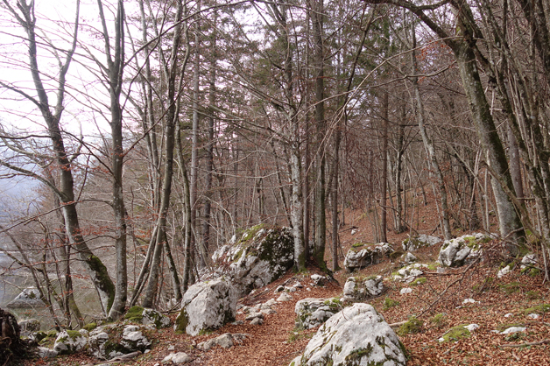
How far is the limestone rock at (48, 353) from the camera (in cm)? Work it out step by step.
Edges: (36, 348), (58, 353)
Physical size ≈ 36.9 cm
Size in pixels = √((58 − 36)² + (353 − 348)²) = 23 px
Focal length ≈ 340 px
Depth = focal length × physical size / size in pixels = 340 × 36.9 / 23 = 545.5 cm
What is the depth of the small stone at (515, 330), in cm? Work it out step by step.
Edges: (502, 331), (526, 328)
Physical size ≈ 26.1 cm
Size in pixels = √((526 − 502)² + (331 − 328)²) = 24 px
Depth = focal length × physical size / size in pixels = 340 × 26.1 / 24 = 369.8 cm
